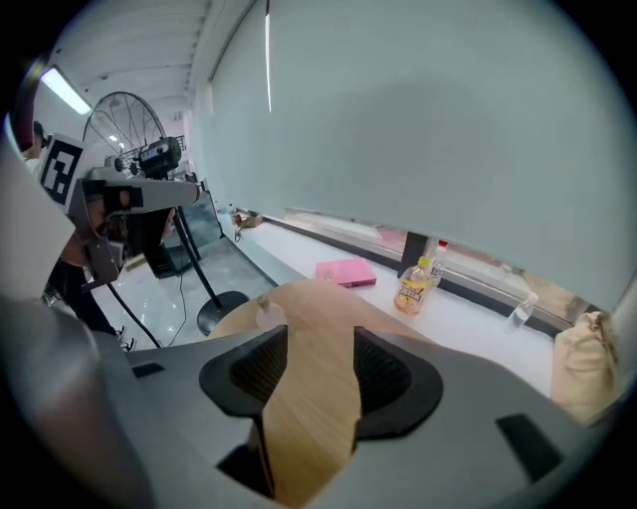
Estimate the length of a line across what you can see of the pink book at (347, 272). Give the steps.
Real span ≈ 25.1 cm
Edges: (315, 276), (371, 270)
Span in the image = √((371 − 315)² + (276 − 270)²) = 56 px
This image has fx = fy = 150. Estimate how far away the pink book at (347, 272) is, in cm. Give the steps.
Depth = focal length × real span ÷ span in the image = 150 × 25.1 ÷ 56 = 67.2 cm
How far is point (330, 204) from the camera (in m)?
0.68
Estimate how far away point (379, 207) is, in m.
0.52
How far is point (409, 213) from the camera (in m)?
0.45
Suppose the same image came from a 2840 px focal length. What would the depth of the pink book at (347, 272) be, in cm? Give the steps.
Depth = focal length × real span ÷ span in the image = 2840 × 25.1 ÷ 56 = 1272.9 cm
